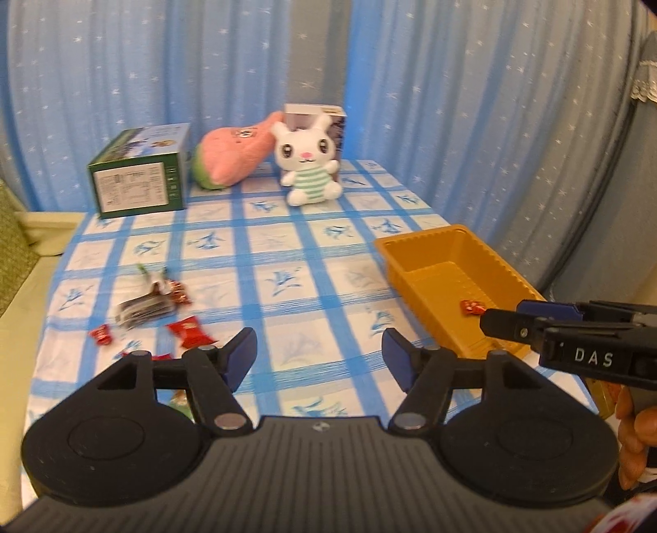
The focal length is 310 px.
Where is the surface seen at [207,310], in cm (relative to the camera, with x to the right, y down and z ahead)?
(-15.7, 7.1, 40.4)

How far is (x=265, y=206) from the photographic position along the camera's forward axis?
24.71 inches

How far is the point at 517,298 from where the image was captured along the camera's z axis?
42.9 centimetres

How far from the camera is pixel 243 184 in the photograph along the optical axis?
700 millimetres

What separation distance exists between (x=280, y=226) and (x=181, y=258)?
0.196 meters

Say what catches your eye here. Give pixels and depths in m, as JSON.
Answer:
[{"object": "pink plush", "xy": [234, 154], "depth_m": 0.614}, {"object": "tabletop", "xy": [288, 263], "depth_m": 0.500}, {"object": "green box", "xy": [140, 172], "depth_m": 0.508}, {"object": "white rabbit plush", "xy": [308, 164], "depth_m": 0.596}, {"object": "upright carton", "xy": [329, 119], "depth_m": 0.604}]

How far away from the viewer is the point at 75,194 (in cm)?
91.9

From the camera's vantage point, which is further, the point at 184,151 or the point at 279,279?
the point at 184,151

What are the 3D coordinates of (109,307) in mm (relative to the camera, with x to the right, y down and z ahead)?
(-311, 71, 373)

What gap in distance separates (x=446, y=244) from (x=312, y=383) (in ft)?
1.153

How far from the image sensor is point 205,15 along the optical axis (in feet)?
1.927

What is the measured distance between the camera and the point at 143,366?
0.078 m

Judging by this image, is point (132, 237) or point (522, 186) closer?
point (132, 237)

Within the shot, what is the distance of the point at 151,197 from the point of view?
547 mm

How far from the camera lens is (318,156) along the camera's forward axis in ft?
1.935

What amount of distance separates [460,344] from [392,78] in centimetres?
76.6

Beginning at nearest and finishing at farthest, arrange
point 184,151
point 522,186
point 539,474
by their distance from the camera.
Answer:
point 539,474, point 184,151, point 522,186

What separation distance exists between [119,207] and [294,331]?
0.453 m
